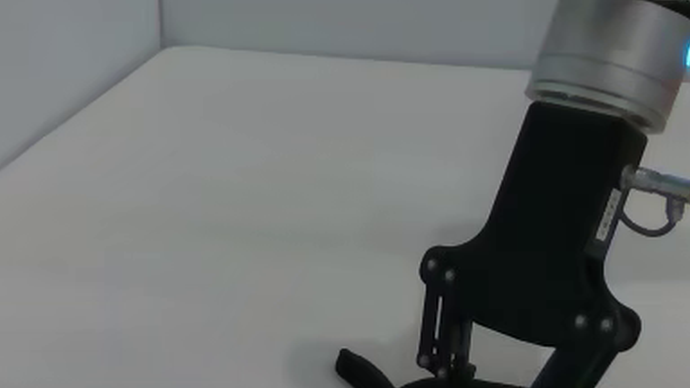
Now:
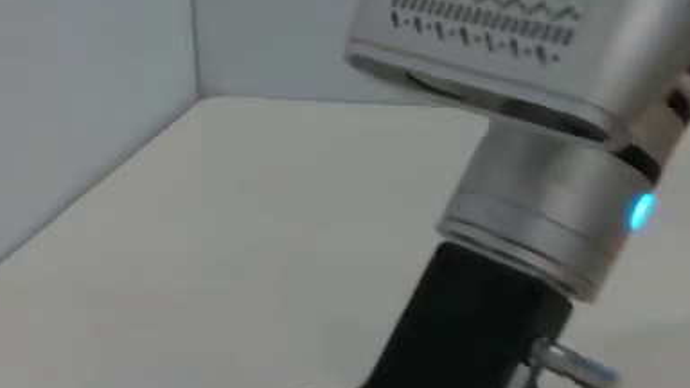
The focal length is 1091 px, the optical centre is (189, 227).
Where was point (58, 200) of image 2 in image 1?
[22, 139]
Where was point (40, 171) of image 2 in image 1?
[5, 110]
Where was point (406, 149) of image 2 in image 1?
[364, 100]
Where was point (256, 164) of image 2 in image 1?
[217, 110]
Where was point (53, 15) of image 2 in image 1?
out of view
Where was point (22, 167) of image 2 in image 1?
out of view
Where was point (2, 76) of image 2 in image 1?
out of view
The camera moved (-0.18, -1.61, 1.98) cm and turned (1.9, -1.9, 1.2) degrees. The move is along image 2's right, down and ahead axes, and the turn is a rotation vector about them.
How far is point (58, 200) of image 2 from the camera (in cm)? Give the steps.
In image 1: (22, 139)
Lens distortion: small
Corrected for the turn = (22, 139) rotated by (-1.9, 1.9, -1.2) degrees = (58, 179)
Disparity in y = 179 - 200 = -21 px
Pixels from centre = 179 - 227 = -48 px
Depth = (focal length × move down - pixels from centre × move ahead) / disparity = (1091 × (-1.61) - (-48) × 1.98) / (-21) = (-1756.51 - (-95.04)) / (-21) = -1661.47 / (-21) = 79.1 cm
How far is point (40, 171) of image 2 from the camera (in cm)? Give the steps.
In image 1: (5, 110)
Lens distortion: small
Corrected for the turn = (5, 110) rotated by (-1.9, 1.9, -1.2) degrees = (40, 150)
Disparity in y = 150 - 171 = -21 px
Pixels from centre = 150 - 227 = -77 px
Depth = (focal length × move down - pixels from centre × move ahead) / disparity = (1091 × (-1.61) - (-77) × 1.98) / (-21) = (-1756.51 - (-152.46)) / (-21) = -1604.05 / (-21) = 76.4 cm
